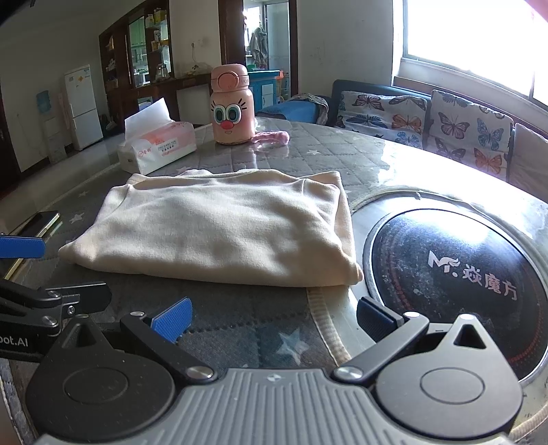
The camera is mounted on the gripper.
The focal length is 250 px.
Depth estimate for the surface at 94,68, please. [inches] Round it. 117 in
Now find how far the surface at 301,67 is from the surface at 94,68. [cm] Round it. 410 cm
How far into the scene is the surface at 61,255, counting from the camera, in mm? 183 mm
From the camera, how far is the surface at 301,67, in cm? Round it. 179 cm
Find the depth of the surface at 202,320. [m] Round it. 0.16 m
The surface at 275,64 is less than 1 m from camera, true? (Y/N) N
